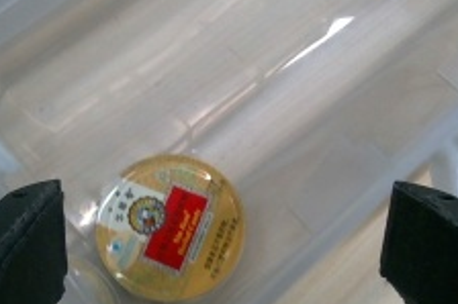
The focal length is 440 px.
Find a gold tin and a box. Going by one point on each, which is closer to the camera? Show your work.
Gold tin: pixel (168, 229), depth ≈ 20.5 cm
Box: pixel (285, 88), depth ≈ 25.4 cm
Comparison: 20.5 < 25.4
Closer: gold tin
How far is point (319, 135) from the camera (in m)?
0.24
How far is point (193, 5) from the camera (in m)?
0.27
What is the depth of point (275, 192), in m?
0.23
